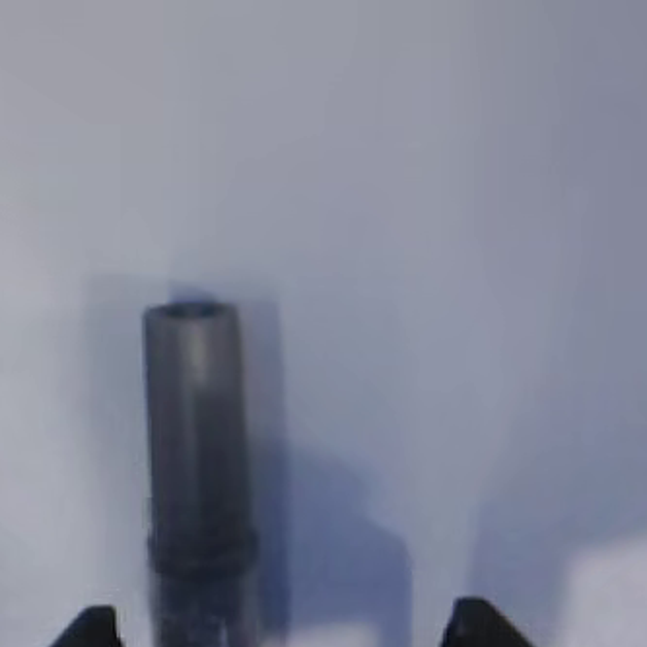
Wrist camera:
Prompt: From where this photo was taken, how far away is the grey cap?
Response: About 11.2 cm

Prompt: The grey cap, length end to end?
Response: About 3.3 cm

Prompt: the grey cap, width
Response: About 1.1 cm

